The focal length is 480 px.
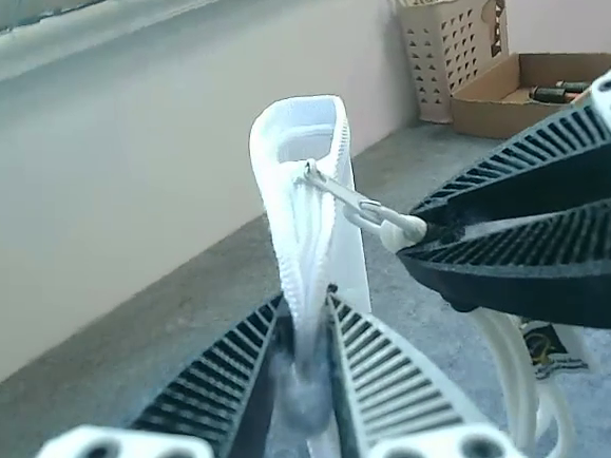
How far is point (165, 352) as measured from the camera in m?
0.450

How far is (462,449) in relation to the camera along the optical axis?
0.074m

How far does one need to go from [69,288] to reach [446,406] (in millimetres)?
513

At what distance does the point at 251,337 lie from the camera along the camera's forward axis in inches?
4.46

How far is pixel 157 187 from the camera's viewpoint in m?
0.557

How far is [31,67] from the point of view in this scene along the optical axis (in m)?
0.454

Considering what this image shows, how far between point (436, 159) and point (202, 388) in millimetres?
612

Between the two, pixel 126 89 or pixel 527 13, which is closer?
pixel 126 89

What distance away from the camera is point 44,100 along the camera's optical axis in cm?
46.9

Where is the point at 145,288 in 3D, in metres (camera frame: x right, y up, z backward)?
(-0.190, -0.071, -0.567)

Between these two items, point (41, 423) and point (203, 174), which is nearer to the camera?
point (41, 423)

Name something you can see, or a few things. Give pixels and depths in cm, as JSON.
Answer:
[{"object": "pouch", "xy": [313, 186], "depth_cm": 14.9}, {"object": "cardboard box", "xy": [524, 86], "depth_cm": 80.8}, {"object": "woven basket", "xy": [451, 38], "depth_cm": 70.8}]

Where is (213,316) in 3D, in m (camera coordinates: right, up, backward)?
(-0.092, -0.087, -0.479)

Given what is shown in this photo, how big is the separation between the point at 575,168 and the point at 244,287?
40.1 centimetres

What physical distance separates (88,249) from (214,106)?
220mm

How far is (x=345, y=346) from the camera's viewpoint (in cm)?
10.6

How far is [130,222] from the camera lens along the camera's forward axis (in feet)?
1.785

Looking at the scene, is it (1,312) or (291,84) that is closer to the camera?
(1,312)
